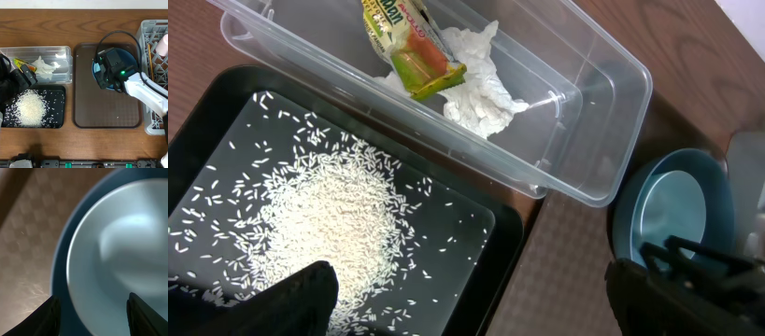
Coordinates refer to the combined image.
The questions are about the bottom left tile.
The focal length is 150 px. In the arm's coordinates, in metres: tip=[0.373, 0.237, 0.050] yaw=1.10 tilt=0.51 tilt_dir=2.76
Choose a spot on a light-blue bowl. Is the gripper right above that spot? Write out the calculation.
Light-blue bowl: at (148, 248)
Spot straight below the gripper: (93, 294)
Offset right in the picture ≈ 0.052 m
Offset up in the picture ≈ 0.042 m
Picture right, in the arm's axes = (cos(yaw), sin(yaw)) = (cos(1.10), sin(1.10)) = (0.454, 0.891)
Picture up, in the arm's axes = (-sin(yaw), cos(yaw)) = (-0.891, 0.454)
Move = offset right × picture right + offset up × picture up = 0.052 × (0.454, 0.891) + 0.042 × (-0.891, 0.454) = (-0.014, 0.065) m
New position = tip + move = (0.373, 0.237) + (-0.014, 0.065) = (0.359, 0.302) m
Distance to move = √((-0.014)² + 0.065²) = 0.066 m
Lined up (within 0.02 m)? 0.066 ≥ 0.02, so no
